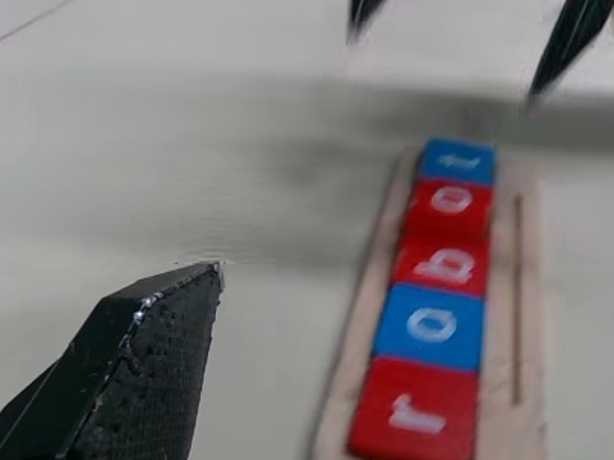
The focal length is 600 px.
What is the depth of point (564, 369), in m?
0.19
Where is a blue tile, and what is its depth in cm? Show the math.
Location: (430, 327)
Edges: (382, 317), (481, 336)
Span in the image = √((481 - 382)² + (336 - 317)²) = 101 px
Actual span ≈ 3.0 cm
Distance from the camera = focal length · actual span / span in the image = 600 · 3.0 / 101 = 17.8 cm
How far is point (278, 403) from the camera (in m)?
0.17
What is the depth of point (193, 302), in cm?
9.0
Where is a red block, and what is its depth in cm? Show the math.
Location: (414, 421)
Edges: (359, 406), (475, 428)
Span in the image = √((475 - 359)² + (428 - 406)²) = 118 px
Actual span ≈ 3.1 cm
Distance from the camera = focal length · actual span / span in the image = 600 · 3.1 / 118 = 15.8 cm
